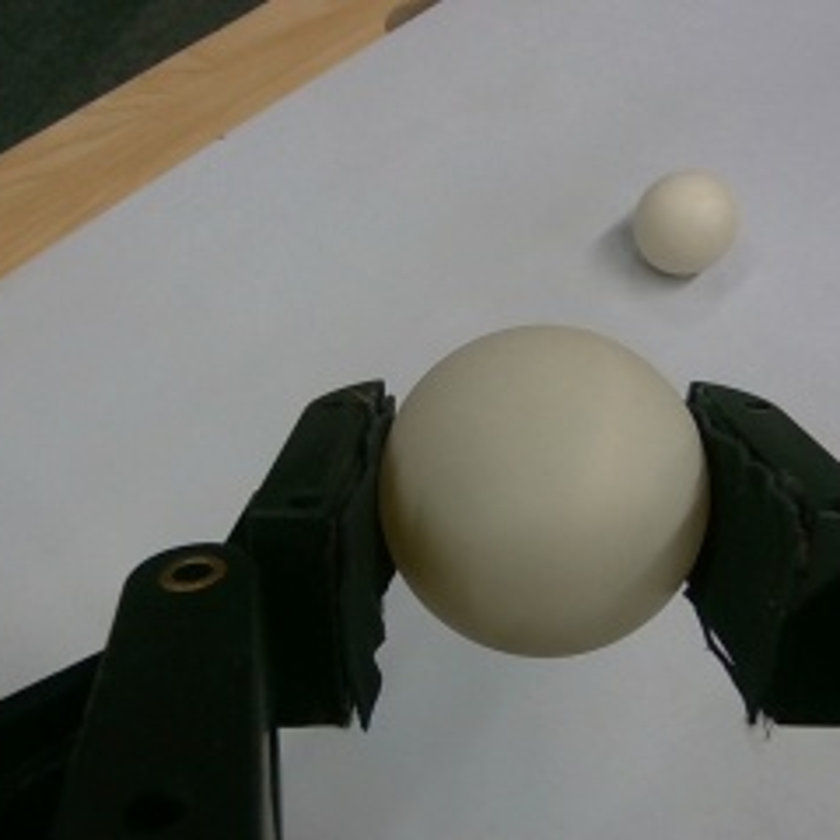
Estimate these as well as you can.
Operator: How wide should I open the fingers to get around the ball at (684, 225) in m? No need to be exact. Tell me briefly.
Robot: Maybe 0.04 metres.
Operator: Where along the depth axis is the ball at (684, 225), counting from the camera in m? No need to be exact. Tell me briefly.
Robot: Roughly 0.29 metres from the viewpoint.
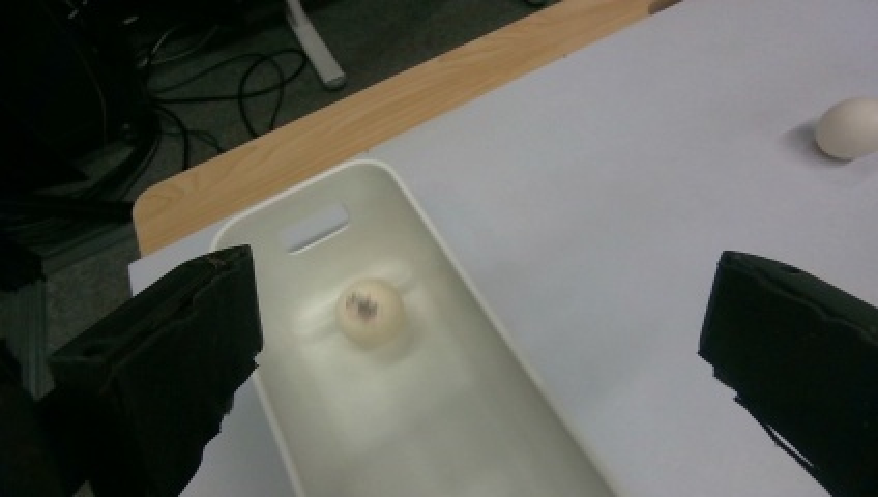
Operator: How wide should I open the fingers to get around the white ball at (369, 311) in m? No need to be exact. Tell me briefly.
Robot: Maybe 0.04 metres.
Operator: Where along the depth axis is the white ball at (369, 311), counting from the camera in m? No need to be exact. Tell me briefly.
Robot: Roughly 0.25 metres from the viewpoint.
